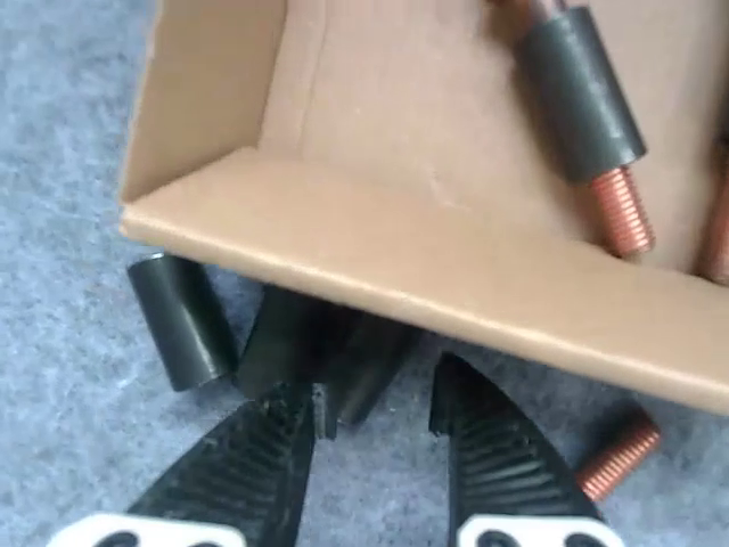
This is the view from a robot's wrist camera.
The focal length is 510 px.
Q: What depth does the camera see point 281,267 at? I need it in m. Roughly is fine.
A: 0.08
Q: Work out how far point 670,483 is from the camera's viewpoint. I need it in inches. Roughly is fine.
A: 5
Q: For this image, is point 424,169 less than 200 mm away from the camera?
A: Yes
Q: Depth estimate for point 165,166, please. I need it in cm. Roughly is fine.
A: 10
